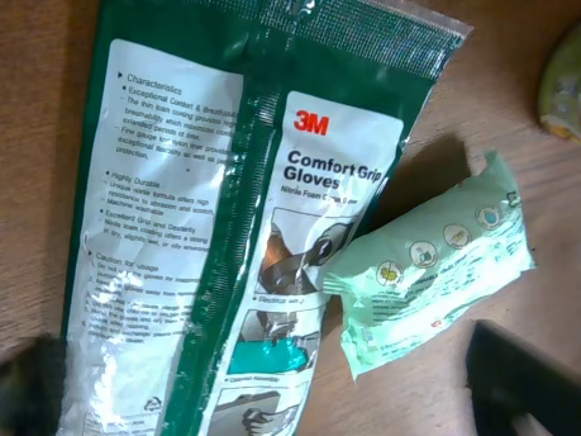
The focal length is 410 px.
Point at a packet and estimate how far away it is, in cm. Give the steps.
Location: (413, 273)
Opposite edges: (343, 322), (520, 205)
Size in pixels = √((520 − 343)² + (322 − 205)²) = 212 px
Real size ≈ 10.1 cm
Depth = focal length × real size ÷ size in pixels = 410 × 10.1 ÷ 212 = 19.5 cm
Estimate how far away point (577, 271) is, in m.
0.28
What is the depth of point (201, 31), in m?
0.15
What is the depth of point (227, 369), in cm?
19.7
